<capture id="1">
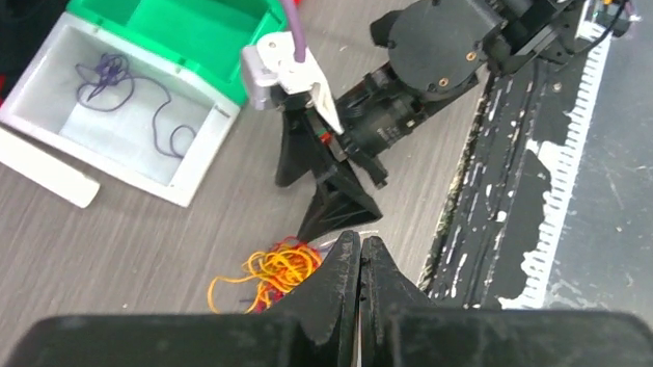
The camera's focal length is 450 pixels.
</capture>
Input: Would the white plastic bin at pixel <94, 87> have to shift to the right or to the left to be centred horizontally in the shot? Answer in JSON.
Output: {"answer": "right"}
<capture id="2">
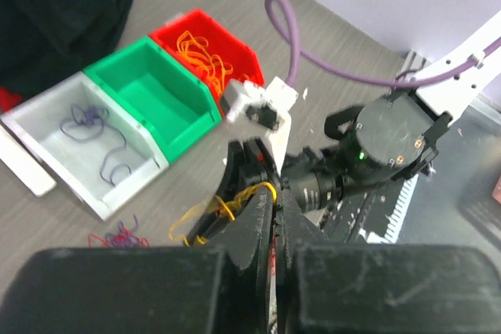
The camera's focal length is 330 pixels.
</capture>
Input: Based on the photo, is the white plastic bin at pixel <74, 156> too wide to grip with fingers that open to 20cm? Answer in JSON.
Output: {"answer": false}
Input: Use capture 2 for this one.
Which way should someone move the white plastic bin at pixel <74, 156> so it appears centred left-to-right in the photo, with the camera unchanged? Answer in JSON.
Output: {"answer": "right"}
